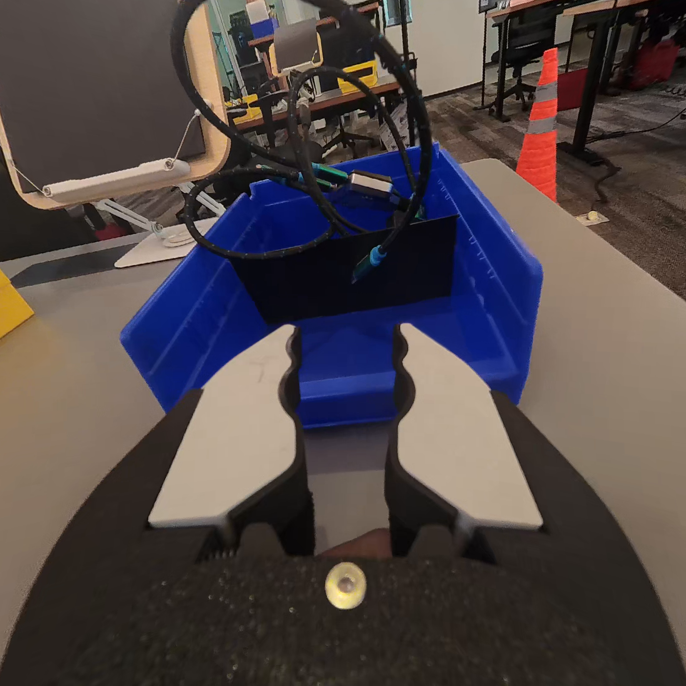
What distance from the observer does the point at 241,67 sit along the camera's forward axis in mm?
4220

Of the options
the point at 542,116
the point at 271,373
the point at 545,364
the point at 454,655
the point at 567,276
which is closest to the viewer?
the point at 454,655

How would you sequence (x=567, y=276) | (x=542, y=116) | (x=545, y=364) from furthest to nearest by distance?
1. (x=542, y=116)
2. (x=567, y=276)
3. (x=545, y=364)

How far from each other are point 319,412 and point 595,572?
159 mm

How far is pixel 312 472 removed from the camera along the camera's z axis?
209 millimetres

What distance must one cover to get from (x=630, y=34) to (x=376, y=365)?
5445mm

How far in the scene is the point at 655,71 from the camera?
10.689 ft

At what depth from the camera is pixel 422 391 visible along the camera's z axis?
91 millimetres

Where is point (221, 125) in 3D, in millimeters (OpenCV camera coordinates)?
(-76, -137, 220)

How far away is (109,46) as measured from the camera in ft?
1.478

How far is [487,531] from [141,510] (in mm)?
64

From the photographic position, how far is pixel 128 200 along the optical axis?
454.5 centimetres

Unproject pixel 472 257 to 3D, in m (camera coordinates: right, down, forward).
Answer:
(0.092, -0.060, 0.237)

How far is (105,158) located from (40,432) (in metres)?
0.369

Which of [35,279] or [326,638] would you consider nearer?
[326,638]

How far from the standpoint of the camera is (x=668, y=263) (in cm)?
129.5

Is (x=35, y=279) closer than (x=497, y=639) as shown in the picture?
No

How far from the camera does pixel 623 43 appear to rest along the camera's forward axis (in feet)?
11.733

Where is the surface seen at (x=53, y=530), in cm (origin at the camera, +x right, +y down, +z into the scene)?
(-18.7, 12.3, 21.7)

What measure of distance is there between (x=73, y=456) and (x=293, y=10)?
6598mm

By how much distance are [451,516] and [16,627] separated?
6.9 centimetres

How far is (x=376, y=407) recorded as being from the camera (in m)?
0.194
